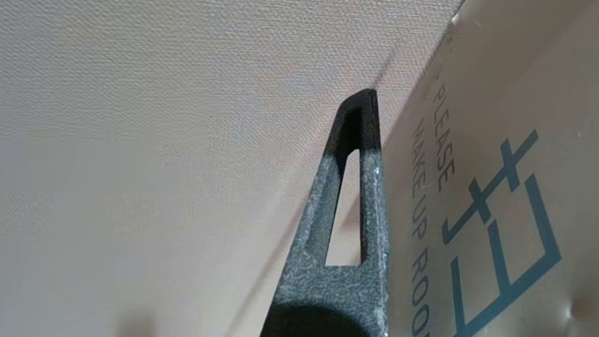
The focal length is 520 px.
Which one is less deep in the scene, the spot at pixel (82,116) or the spot at pixel (151,279)? The spot at pixel (82,116)
What's the length of the vector from the spot at pixel (121,289) to the spot at pixel (136,121) (centimeters)? 18.4 cm
Need to know the nearer one: the spot at pixel (121,289) or the spot at pixel (64,102). The spot at pixel (64,102)
how far is it the spot at pixel (64,102) to the spot at pixel (90,84)
Answer in centimeters. 1.3 cm
Give me the range from the camera to the spot at pixel (211,150). Answer in centimeters. 23.6 cm
I want to know how far the spot at pixel (90,84) is from the camera. Answer in centimeters. 18.8 cm
Can you tell how far the spot at pixel (136,121) is from the camera (centimeters)? 21.0 cm
